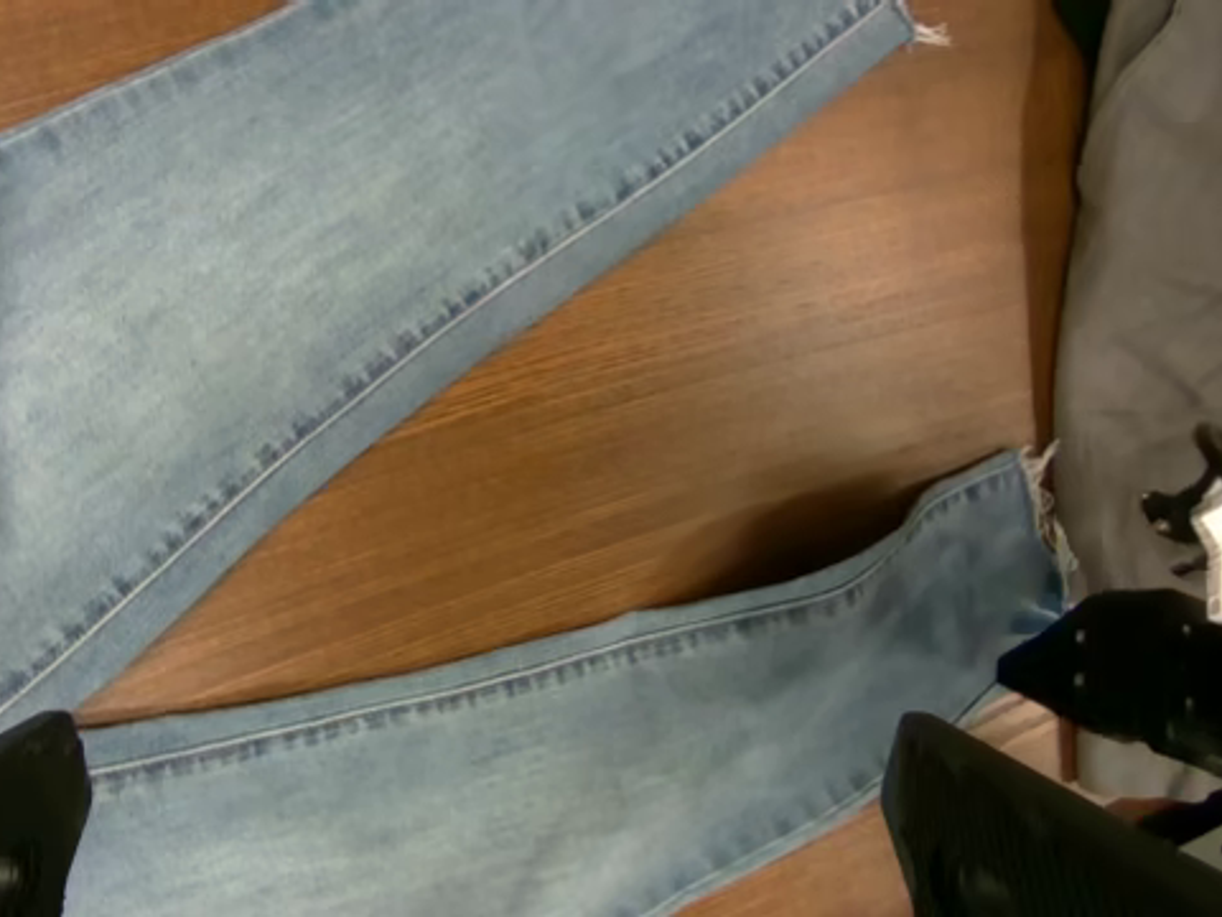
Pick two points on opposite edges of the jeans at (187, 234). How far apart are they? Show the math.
Actual span ≈ 18.2 cm
Opposite edges: (116, 86), (310, 490)
Apparent span = √((310 - 116)² + (490 - 86)²) = 448 px
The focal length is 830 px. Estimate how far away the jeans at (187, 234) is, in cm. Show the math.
Depth = focal length × actual span / apparent span = 830 × 18.2 / 448 = 33.7 cm
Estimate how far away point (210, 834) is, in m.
0.360
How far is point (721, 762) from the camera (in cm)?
41.3
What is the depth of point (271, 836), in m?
0.367
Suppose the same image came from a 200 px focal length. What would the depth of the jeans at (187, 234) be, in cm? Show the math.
Depth = focal length × actual span / apparent span = 200 × 18.2 / 448 = 8.1 cm
